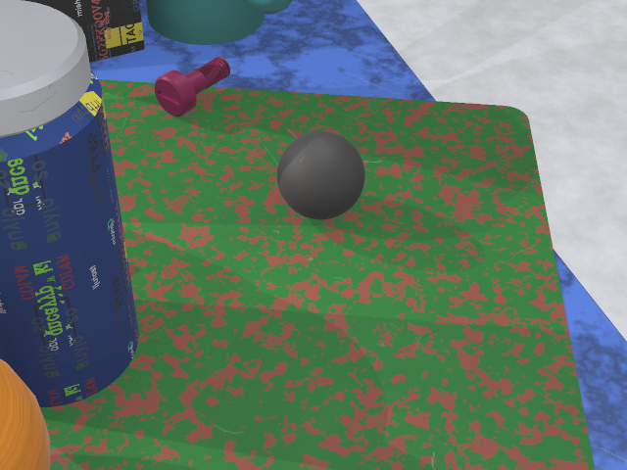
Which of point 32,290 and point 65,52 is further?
point 32,290

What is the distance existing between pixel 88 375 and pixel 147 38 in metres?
0.27

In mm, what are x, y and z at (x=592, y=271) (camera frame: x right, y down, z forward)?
(397, 52, 1272)

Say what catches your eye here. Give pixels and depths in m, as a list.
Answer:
- bolt (185, 88): 0.455 m

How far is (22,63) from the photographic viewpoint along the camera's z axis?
0.25 meters

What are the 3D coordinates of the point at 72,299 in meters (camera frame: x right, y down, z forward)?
(-0.079, 0.021, 0.292)

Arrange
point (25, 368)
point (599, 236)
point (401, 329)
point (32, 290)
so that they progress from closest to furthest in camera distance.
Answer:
point (32, 290), point (25, 368), point (401, 329), point (599, 236)

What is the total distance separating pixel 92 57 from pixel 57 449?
26.0cm

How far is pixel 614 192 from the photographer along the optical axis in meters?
1.41

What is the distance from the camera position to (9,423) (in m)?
0.25

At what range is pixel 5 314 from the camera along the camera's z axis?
11.36 inches

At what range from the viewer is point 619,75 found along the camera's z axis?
1667 millimetres

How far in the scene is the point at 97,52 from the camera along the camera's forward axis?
503 mm

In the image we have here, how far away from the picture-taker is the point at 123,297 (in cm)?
31.8

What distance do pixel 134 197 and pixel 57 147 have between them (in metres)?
0.16

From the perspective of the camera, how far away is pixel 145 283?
0.38m

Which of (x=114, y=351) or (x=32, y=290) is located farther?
(x=114, y=351)

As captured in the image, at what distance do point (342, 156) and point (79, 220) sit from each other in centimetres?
14.3
